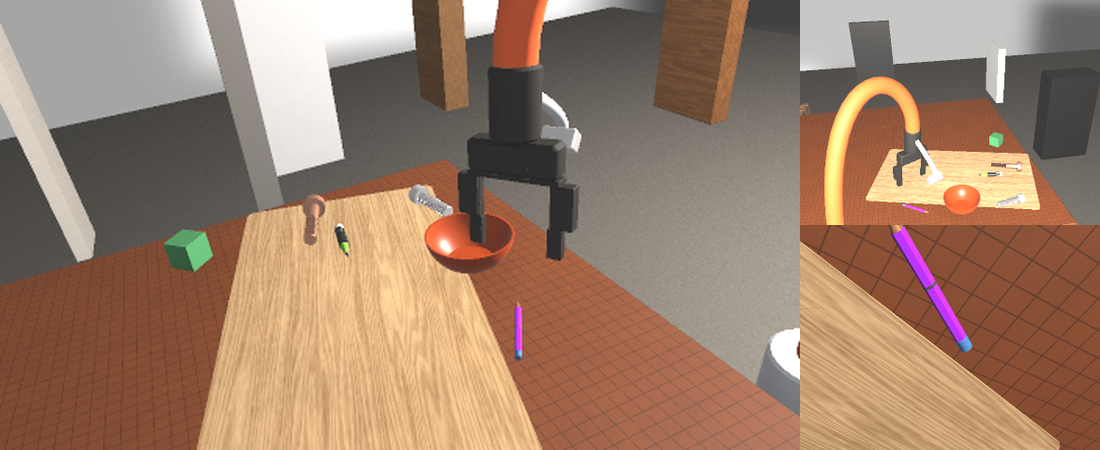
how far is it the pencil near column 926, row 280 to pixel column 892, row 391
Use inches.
3.6

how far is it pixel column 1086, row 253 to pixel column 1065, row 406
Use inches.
4.8

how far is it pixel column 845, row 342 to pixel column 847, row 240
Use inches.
2.6

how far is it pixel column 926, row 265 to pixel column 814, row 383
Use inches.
4.5

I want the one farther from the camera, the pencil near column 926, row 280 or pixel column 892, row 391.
pixel column 892, row 391

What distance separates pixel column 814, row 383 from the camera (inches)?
9.6

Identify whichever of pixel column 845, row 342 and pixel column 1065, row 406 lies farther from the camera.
pixel column 1065, row 406

